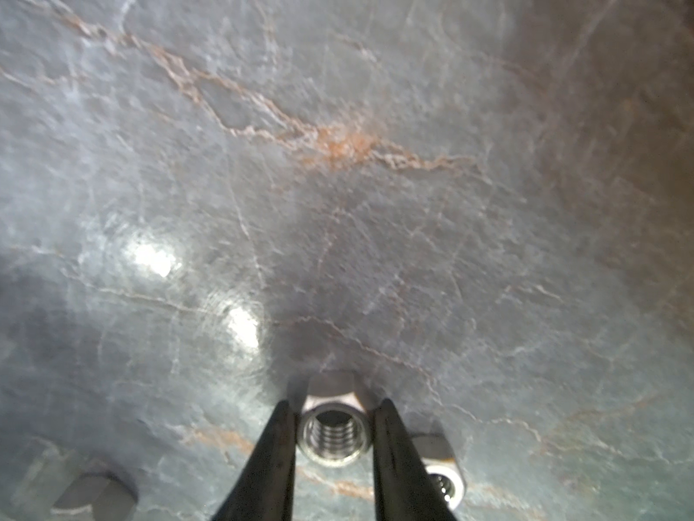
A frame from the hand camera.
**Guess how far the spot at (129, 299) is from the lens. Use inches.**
about 3 inches

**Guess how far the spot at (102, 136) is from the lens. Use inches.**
about 3 inches

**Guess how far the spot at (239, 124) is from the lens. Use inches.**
about 3 inches

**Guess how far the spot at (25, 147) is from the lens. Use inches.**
about 3 inches

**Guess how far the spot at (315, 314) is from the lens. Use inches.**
about 3 inches

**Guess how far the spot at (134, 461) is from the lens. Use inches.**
about 4 inches

